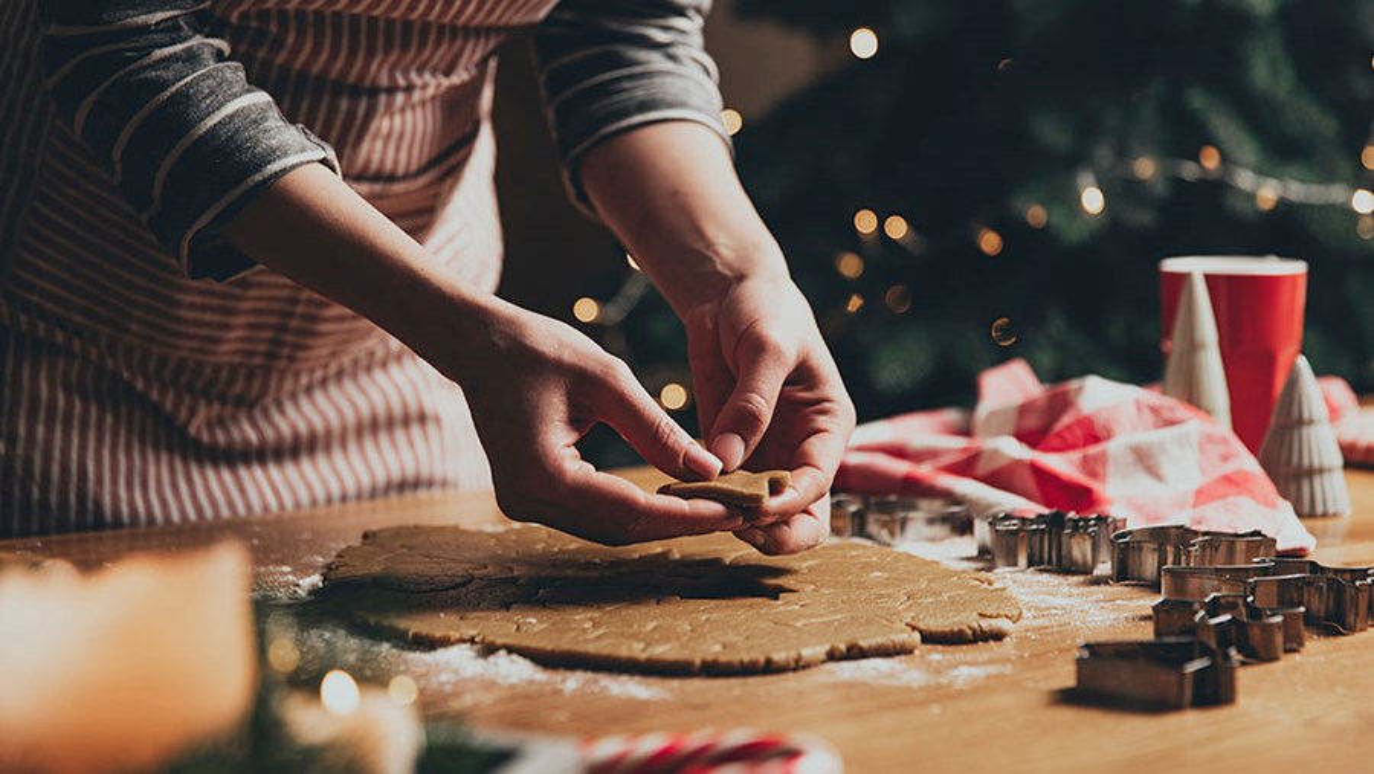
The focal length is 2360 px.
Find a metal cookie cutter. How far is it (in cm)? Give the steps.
Pixel: (1180, 550)
Endpoints: (1112, 556), (1274, 542)
Size in pixels = sqrt((1274 - 1112)**2 + (556 - 542)**2) = 163 px
Physical size ~ 9.0 cm
Depth = focal length * physical size / size in pixels = 2360 * 9.0 / 163 = 130.3 cm
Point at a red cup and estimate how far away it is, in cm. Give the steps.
Pixel: (1246, 327)
Endpoints: (1226, 255), (1263, 440)
Size in pixels = sqrt((1263 - 1226)**2 + (440 - 255)**2) = 189 px
Physical size ~ 12.5 cm
Depth = focal length * physical size / size in pixels = 2360 * 12.5 / 189 = 156.1 cm
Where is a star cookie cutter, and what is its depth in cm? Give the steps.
Pixel: (1157, 674)
Endpoints: (1078, 672), (1234, 675)
Size in pixels = sqrt((1234 - 1078)**2 + (675 - 672)**2) = 156 px
Physical size ~ 7.1 cm
Depth = focal length * physical size / size in pixels = 2360 * 7.1 / 156 = 107.4 cm
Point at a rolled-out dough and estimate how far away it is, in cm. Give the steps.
Pixel: (661, 600)
Endpoints: (325, 582), (1015, 612)
Size in pixels = sqrt((1015 - 325)**2 + (612 - 582)**2) = 691 px
Physical size ~ 37.0 cm
Depth = focal length * physical size / size in pixels = 2360 * 37.0 / 691 = 126.4 cm
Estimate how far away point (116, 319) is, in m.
1.54
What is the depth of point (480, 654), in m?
1.19
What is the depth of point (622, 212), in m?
1.54
